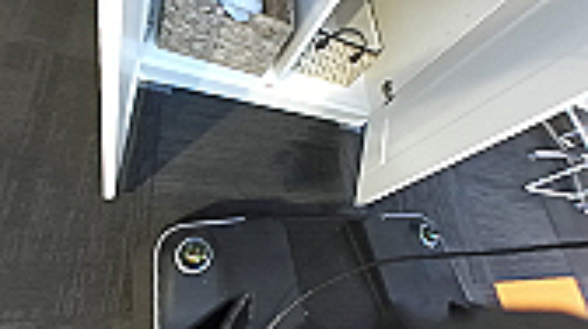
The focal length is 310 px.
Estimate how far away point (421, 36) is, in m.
0.996
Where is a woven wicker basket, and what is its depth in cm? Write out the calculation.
Location: (204, 33)
Edges: (159, 36), (288, 36)
Apparent span = 288 - 159 = 129 px
Real span ~ 33.4 cm
Depth = focal length * real span / apparent span = 310 * 33.4 / 129 = 80.3 cm
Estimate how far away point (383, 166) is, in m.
0.948
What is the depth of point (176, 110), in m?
0.872
